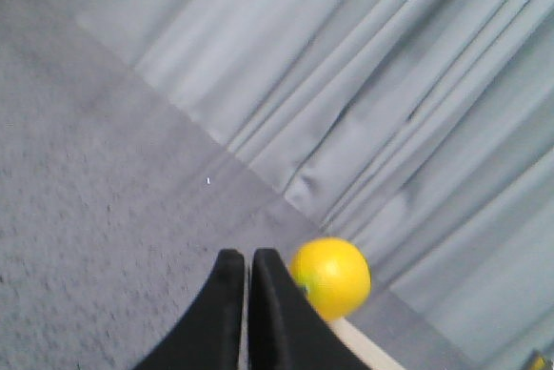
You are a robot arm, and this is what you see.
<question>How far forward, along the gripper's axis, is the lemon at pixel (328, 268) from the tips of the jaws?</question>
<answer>21.6cm</answer>
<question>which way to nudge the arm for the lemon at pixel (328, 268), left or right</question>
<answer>right</answer>
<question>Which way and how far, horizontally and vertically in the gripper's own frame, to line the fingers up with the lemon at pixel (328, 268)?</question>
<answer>right by 6.5cm; down by 14.6cm</answer>
